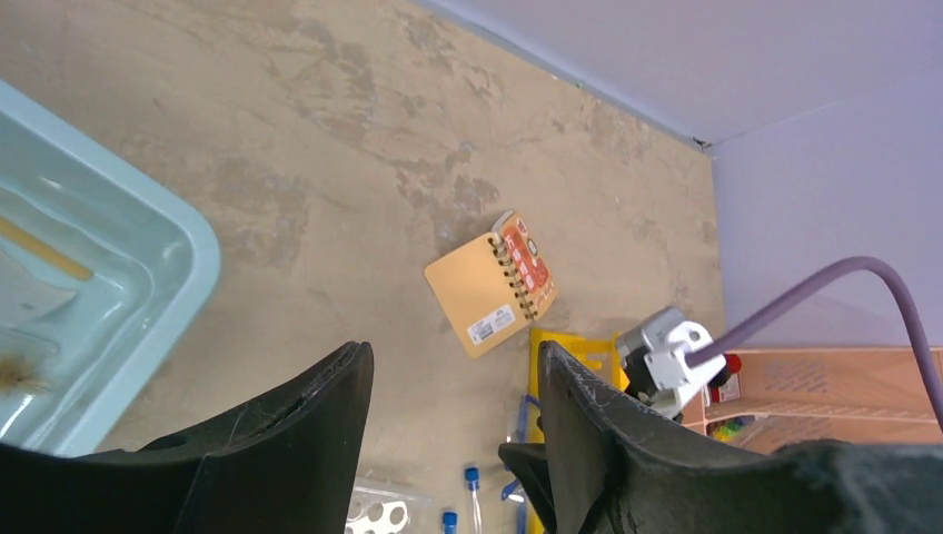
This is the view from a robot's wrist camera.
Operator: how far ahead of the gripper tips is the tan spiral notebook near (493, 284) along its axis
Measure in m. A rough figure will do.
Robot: 0.23
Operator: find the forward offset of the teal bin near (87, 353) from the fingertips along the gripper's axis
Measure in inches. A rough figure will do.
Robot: 3
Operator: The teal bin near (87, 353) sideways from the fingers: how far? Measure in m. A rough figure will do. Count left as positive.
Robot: 0.23
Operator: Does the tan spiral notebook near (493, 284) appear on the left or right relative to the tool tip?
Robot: right
